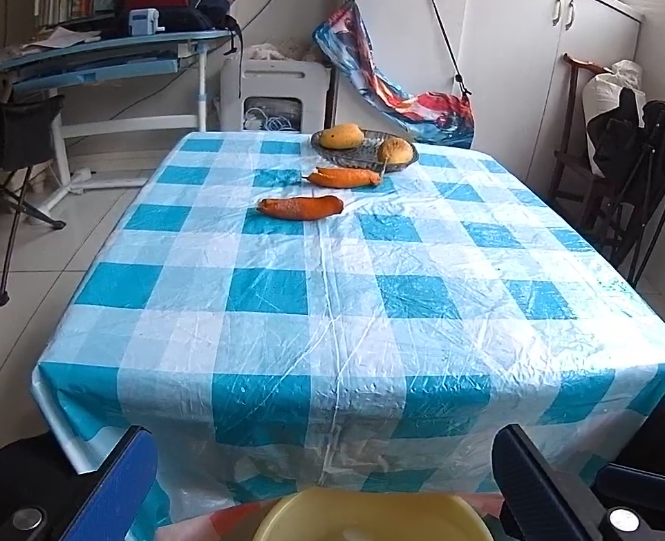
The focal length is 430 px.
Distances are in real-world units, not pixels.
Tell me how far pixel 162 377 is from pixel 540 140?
1641 mm

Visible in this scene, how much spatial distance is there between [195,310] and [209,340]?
33mm

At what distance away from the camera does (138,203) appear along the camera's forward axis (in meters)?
0.395

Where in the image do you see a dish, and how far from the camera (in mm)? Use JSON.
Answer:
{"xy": [366, 156], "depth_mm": 554}

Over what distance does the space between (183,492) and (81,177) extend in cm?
159.3

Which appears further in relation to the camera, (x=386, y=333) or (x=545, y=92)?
(x=545, y=92)

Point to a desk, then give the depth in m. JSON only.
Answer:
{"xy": [325, 304], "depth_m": 0.288}

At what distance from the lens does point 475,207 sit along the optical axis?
469 mm

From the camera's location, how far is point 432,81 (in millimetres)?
1329

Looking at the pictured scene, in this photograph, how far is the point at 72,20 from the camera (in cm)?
113.7

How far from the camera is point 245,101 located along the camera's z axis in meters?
1.336

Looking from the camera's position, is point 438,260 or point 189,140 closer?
point 438,260

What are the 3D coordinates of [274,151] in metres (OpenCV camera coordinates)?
(-0.077, -0.161, 0.559)

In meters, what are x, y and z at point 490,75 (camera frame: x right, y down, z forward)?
(0.556, -0.701, 1.329)

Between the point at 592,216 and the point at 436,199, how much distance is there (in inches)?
44.18

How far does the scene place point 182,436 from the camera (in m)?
0.229

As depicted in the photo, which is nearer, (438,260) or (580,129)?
(438,260)

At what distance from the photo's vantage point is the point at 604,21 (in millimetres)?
1182

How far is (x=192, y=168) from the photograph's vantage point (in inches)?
19.22
